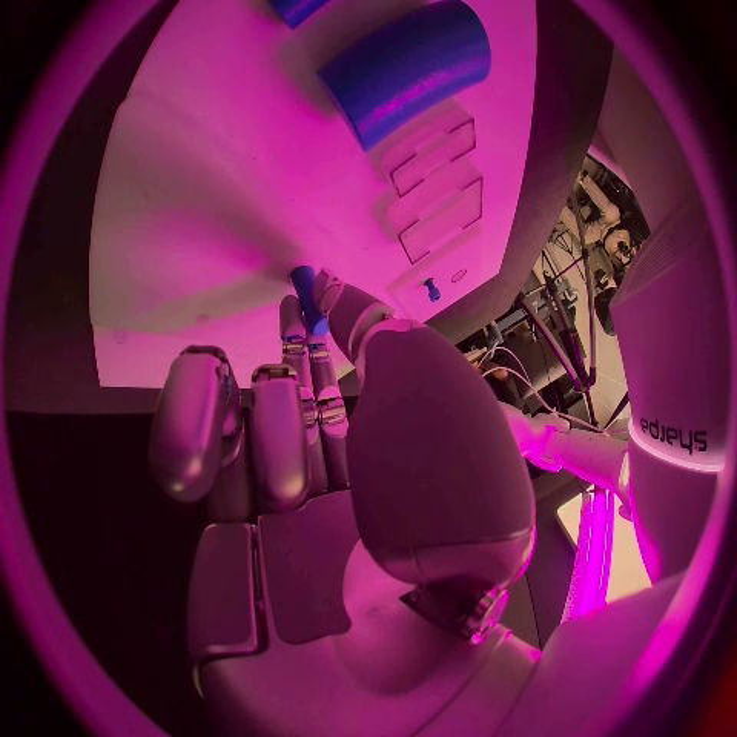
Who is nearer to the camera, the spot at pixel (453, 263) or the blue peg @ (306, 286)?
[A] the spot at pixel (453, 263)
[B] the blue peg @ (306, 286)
B
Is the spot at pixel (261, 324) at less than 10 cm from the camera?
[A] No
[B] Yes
A
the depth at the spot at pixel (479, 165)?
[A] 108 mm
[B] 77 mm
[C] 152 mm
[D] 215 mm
A
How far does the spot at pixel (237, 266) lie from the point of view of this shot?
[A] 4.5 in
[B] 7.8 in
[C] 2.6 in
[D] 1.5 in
A
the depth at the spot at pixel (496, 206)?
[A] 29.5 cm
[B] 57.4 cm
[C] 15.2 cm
C
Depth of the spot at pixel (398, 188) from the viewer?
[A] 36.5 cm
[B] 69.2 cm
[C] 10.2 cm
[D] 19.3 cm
C
